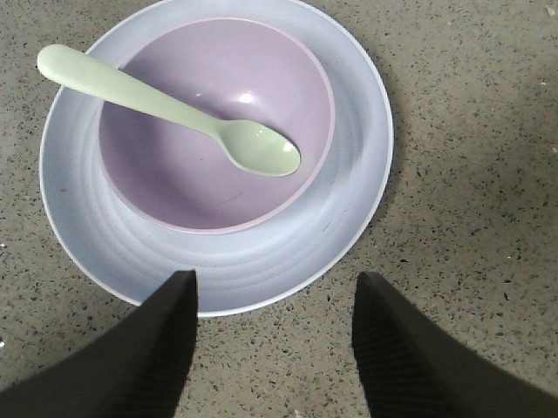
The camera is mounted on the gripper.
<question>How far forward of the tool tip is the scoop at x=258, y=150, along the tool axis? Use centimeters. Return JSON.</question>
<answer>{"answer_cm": 16}</answer>
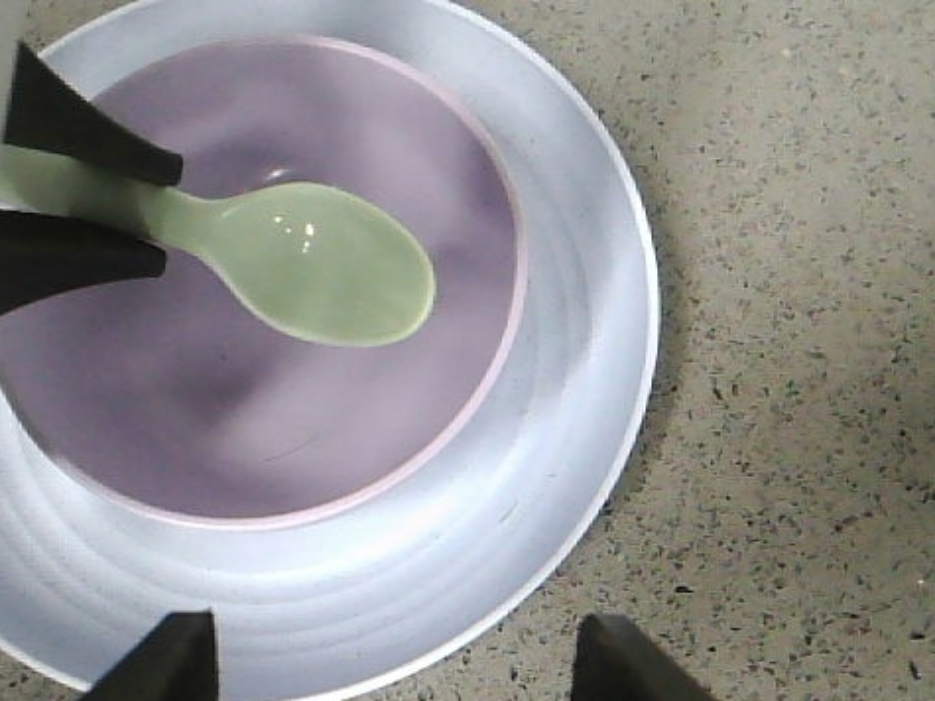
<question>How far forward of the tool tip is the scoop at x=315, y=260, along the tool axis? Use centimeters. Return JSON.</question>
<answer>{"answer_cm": 11}</answer>
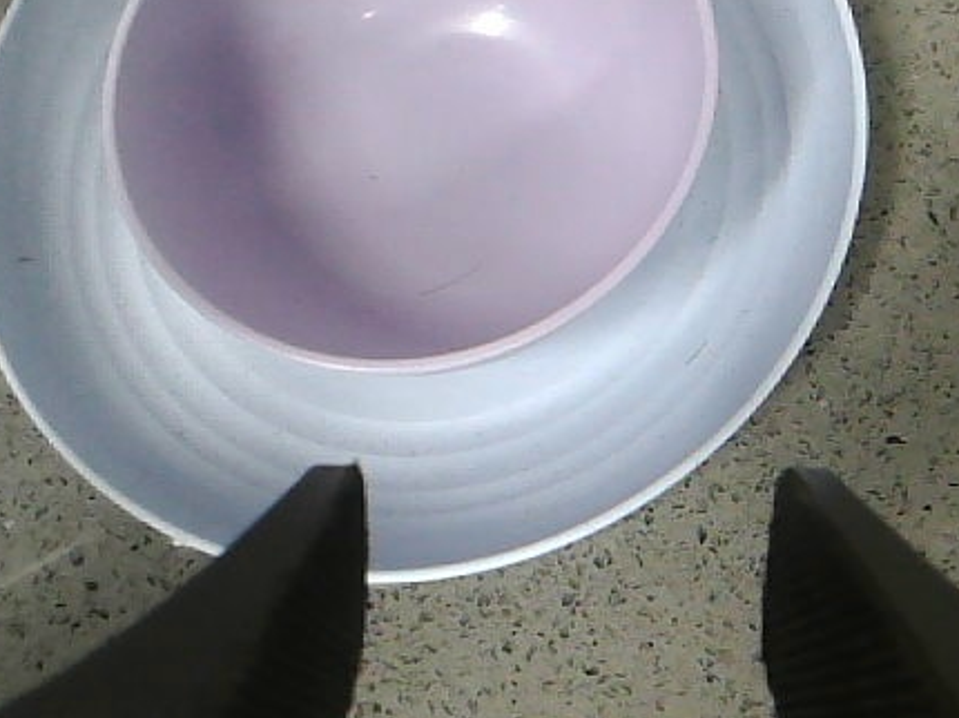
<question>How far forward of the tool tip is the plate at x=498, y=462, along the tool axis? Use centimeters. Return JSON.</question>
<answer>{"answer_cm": 11}</answer>
